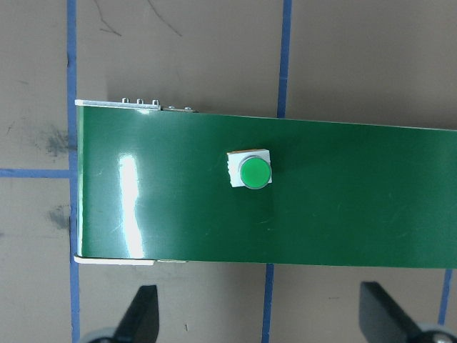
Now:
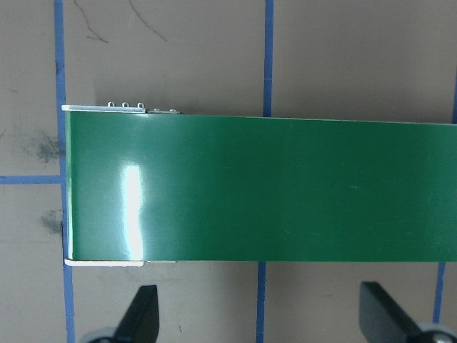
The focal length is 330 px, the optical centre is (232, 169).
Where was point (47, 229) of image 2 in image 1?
[54, 223]
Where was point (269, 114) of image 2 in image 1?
[283, 115]
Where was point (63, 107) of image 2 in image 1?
[77, 102]
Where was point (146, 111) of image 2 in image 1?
[161, 109]
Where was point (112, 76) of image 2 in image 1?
[124, 70]
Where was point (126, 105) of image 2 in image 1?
[141, 102]
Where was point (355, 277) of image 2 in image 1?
[363, 281]
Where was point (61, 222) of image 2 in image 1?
[69, 217]
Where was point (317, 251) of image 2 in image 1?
[328, 254]
